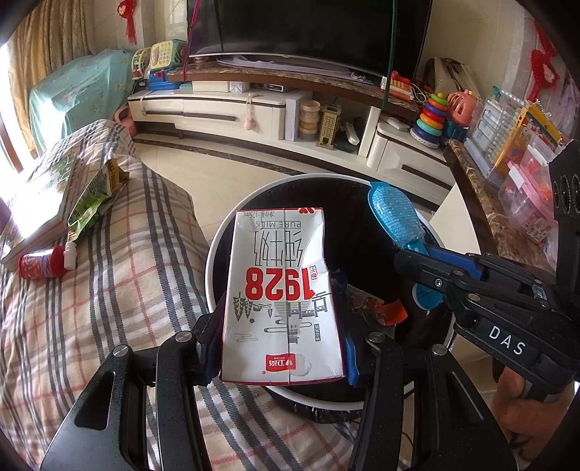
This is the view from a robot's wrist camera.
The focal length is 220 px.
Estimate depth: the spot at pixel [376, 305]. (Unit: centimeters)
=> 21.4 cm
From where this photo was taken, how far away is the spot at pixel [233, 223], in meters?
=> 0.175 m
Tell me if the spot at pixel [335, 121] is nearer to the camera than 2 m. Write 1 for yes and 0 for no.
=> 1
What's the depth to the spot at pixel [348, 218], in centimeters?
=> 23.5 cm
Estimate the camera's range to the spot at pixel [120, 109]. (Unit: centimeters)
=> 107.1 cm
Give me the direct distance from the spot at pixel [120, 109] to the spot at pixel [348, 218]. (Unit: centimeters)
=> 169.5 cm
